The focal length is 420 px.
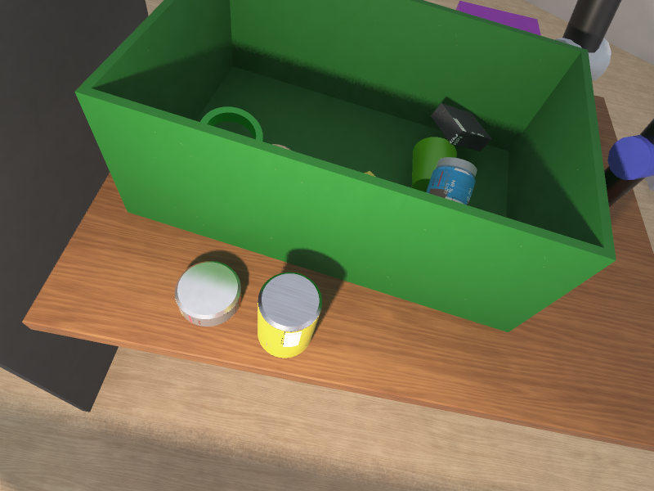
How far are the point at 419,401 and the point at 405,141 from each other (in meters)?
0.47

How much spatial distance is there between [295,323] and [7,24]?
1.970 ft

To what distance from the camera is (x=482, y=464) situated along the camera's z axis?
1211 millimetres

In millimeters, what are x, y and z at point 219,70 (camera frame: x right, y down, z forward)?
(-201, -326, 778)

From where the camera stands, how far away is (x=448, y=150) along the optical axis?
0.70 m

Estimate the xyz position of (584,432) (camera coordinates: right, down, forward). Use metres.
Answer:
(0.347, 0.251, 0.561)

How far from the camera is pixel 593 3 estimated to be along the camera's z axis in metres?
0.72

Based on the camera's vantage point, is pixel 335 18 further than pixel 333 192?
Yes

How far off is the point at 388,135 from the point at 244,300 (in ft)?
1.41

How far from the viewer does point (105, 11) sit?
0.82 meters

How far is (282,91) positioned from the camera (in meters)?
0.82

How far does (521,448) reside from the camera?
49.26 inches

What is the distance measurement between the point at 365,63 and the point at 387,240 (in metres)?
0.41

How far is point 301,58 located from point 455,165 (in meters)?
0.38

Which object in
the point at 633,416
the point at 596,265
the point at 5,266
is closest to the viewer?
the point at 596,265

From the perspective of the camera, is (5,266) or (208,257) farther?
(5,266)

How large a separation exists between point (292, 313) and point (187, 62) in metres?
0.44

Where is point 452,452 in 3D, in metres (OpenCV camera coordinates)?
(0.366, 0.604, 1.215)

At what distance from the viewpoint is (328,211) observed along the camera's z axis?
1.635ft

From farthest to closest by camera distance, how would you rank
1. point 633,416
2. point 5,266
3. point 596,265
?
point 5,266 > point 633,416 > point 596,265

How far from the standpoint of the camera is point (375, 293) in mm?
622

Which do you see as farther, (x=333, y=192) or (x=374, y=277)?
(x=374, y=277)

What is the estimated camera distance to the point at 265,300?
47.2 cm
